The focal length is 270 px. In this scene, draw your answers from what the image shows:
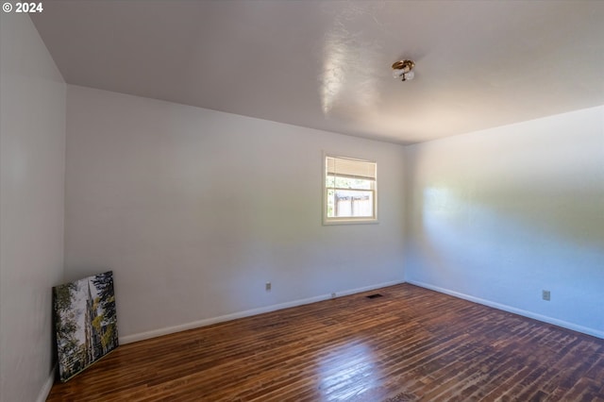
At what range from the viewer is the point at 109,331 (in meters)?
2.69

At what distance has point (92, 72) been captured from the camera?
2408 millimetres

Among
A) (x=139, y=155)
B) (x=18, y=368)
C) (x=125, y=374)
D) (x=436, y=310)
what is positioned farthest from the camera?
(x=436, y=310)

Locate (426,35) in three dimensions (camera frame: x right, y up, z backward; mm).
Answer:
(869, 1160, -1862)

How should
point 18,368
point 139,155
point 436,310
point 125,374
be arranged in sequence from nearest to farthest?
point 18,368, point 125,374, point 139,155, point 436,310

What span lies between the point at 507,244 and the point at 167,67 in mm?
4775

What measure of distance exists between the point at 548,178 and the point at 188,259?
470cm

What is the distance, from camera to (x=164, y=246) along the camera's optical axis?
120 inches

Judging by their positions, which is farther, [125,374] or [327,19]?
[125,374]

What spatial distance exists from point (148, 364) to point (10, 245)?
62.1 inches

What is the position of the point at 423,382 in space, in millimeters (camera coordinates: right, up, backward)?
(1007, -1508, -2207)

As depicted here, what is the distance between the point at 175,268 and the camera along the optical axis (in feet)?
10.2

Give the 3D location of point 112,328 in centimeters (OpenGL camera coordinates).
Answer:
(-194, -131, -273)

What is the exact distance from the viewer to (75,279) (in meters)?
2.63

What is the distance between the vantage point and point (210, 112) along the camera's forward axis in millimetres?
3357

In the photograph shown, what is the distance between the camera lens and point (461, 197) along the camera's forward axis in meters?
4.40

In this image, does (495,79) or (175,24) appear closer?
(175,24)

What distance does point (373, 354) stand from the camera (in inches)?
104

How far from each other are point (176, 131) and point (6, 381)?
2482 millimetres

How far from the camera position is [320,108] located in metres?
3.29

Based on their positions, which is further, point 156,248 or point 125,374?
point 156,248

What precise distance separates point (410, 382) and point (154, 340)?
261cm

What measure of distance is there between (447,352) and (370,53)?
2906 mm
